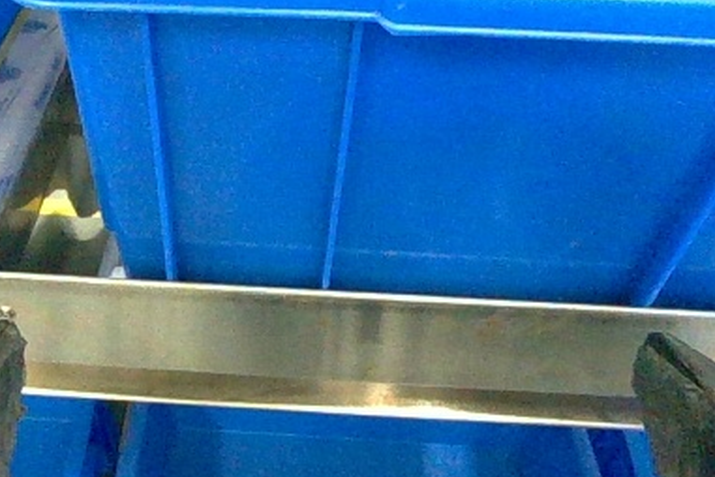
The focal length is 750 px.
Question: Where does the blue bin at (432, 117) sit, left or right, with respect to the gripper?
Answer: Right

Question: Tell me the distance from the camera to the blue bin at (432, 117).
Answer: 24.8 centimeters

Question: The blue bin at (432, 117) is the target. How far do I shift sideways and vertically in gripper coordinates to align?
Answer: Right 5.0 centimeters / down 3.5 centimeters

